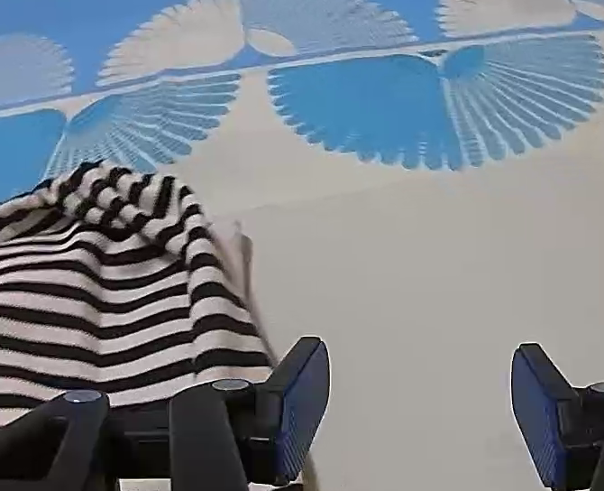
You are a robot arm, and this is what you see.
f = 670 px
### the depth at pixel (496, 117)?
46.7 cm

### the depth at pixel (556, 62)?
51.3 cm

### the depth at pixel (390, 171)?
44.0 cm

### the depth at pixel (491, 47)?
53.9 cm

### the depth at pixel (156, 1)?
67.9 cm

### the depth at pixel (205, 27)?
61.8 cm

